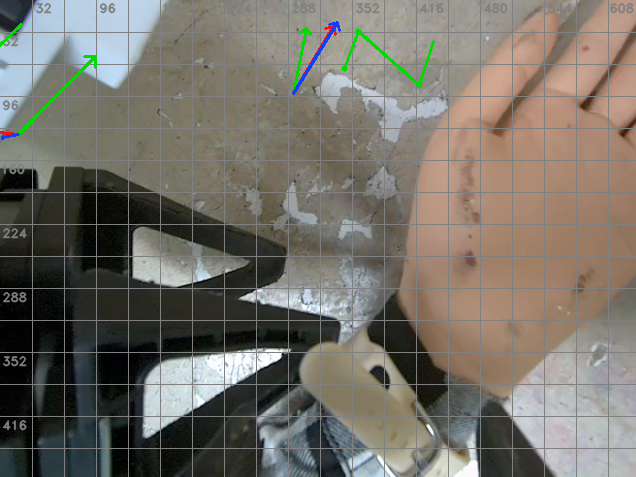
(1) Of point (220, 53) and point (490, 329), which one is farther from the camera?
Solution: Point (220, 53).
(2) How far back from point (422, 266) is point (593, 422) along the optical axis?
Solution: 24 millimetres.
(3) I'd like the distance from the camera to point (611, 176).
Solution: 137 millimetres.
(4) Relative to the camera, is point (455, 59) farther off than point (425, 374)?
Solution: Yes.
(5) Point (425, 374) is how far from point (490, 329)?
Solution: 26 millimetres.
